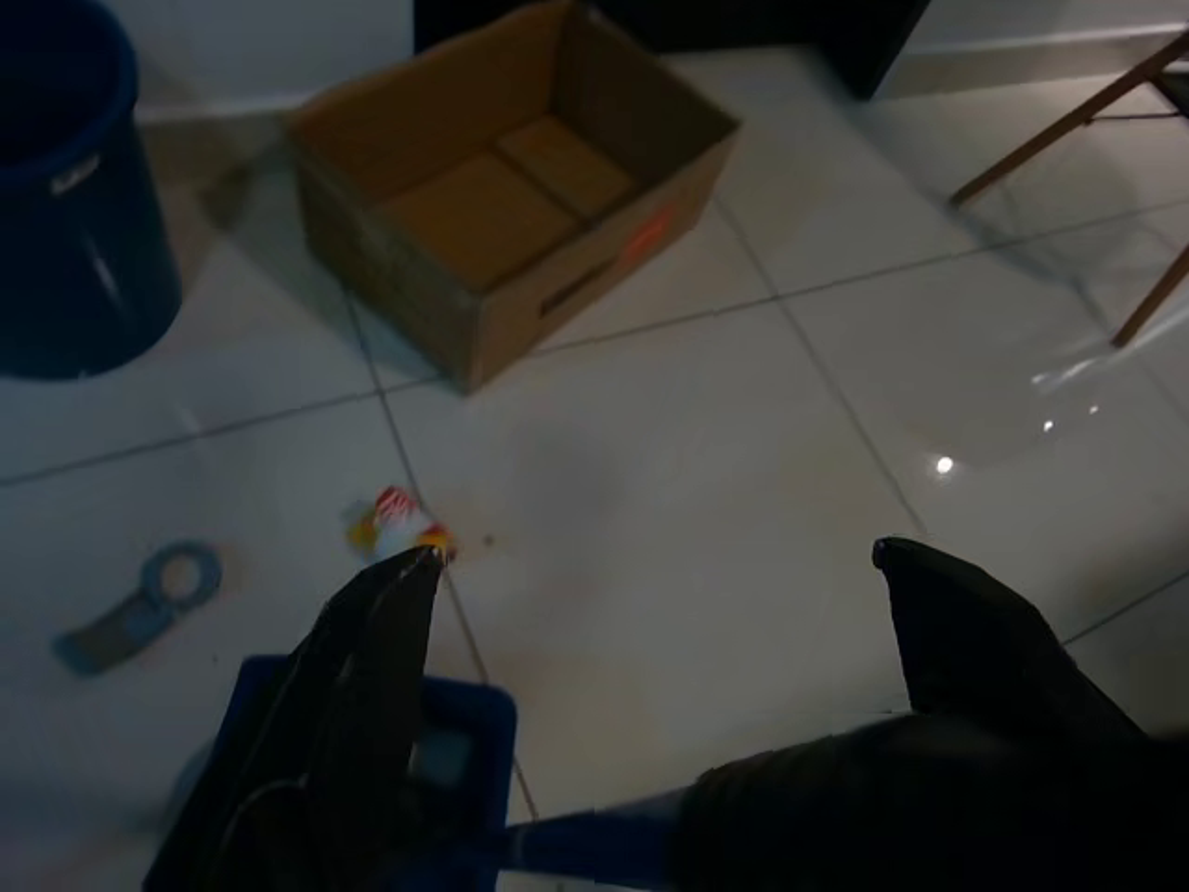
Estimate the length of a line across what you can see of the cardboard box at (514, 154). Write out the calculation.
Actual size ≈ 48.1 cm
Edges: (346, 281), (647, 54)
Size in pixels = √((647 − 346)² + (281 − 54)²) = 377 px
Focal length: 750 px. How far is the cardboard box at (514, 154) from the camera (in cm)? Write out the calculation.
Distance from the camera = focal length × actual size / size in pixels = 750 × 48.1 / 377 = 95.7 cm
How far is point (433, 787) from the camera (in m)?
0.686
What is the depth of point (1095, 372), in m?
1.145
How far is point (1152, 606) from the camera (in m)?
0.968
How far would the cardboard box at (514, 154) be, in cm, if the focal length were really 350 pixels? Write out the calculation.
Distance from the camera = focal length × actual size / size in pixels = 350 × 48.1 / 377 = 44.7 cm
